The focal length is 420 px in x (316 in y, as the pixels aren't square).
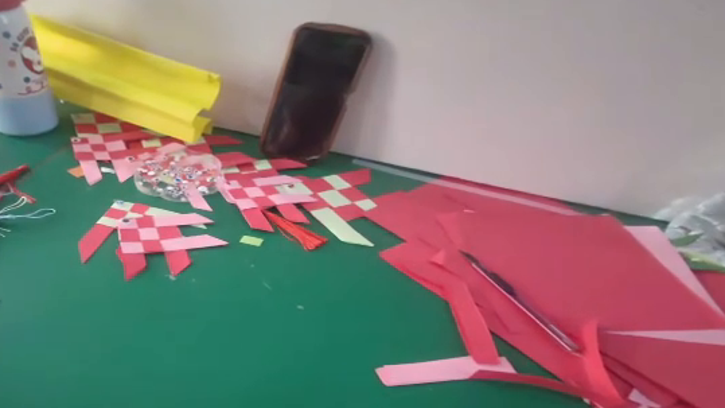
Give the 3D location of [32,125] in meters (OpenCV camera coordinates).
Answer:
(-0.372, -0.129, 0.440)

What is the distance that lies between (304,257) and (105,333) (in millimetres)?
205

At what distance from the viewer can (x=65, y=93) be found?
480 mm

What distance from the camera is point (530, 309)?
0.43 m

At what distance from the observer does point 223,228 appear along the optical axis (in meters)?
0.40

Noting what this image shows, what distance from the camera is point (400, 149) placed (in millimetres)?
581

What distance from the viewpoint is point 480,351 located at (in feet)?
1.20

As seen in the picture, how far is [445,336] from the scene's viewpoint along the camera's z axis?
1.220 feet

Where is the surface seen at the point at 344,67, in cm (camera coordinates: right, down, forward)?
(-2.7, -17.5, 50.0)

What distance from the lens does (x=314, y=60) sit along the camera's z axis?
49.7cm

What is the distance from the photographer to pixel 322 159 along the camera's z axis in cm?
55.3

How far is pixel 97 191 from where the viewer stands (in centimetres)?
40.0

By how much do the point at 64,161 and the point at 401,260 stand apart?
388mm

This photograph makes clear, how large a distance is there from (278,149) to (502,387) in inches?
15.15

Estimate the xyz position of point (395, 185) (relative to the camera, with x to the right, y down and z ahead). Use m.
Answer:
(0.033, -0.024, 0.559)

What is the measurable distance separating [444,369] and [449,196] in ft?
0.95
